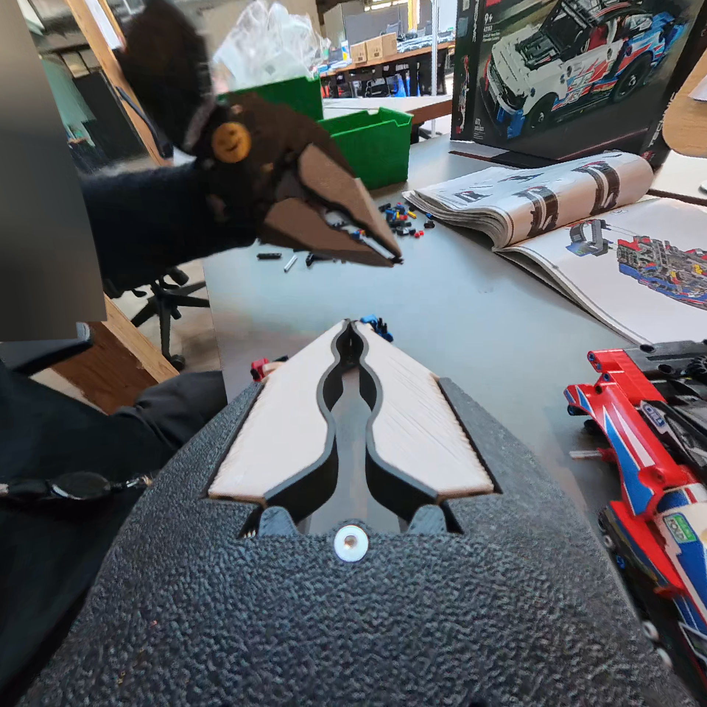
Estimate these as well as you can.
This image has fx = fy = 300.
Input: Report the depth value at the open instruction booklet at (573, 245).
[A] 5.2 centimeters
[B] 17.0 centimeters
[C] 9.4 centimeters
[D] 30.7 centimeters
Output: D
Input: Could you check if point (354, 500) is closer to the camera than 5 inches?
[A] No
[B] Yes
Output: A
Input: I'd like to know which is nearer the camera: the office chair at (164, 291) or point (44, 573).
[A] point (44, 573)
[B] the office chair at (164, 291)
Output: A
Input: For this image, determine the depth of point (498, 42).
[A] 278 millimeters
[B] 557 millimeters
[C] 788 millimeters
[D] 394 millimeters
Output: B
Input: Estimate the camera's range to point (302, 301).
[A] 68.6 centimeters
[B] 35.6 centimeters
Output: B
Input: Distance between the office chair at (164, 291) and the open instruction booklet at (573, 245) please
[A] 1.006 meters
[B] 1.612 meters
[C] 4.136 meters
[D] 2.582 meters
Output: B
